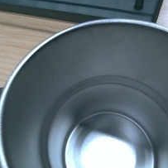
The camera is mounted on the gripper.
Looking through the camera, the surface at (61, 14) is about 20.4 centimetres away.
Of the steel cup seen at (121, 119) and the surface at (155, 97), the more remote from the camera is the steel cup seen at (121, 119).
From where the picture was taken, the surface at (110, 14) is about 18.7 centimetres away.
